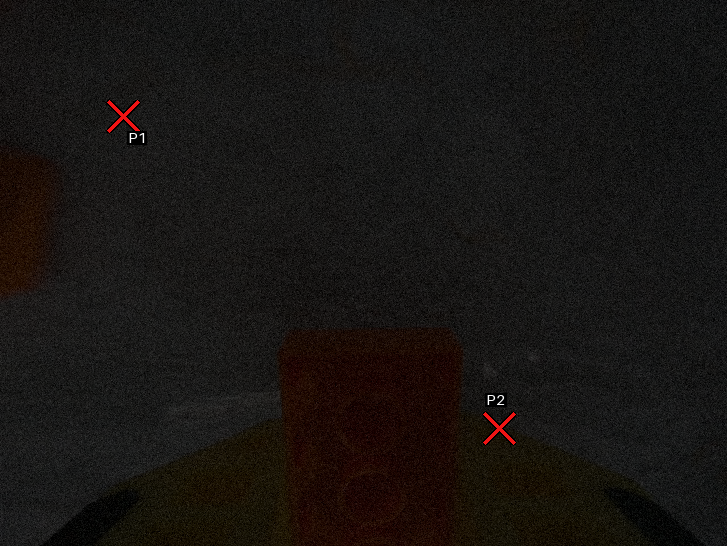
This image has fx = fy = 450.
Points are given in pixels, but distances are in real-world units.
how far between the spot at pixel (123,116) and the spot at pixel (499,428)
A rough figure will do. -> 11 cm
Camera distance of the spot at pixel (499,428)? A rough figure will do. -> 8 cm
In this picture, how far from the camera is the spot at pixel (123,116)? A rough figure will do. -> 10 cm
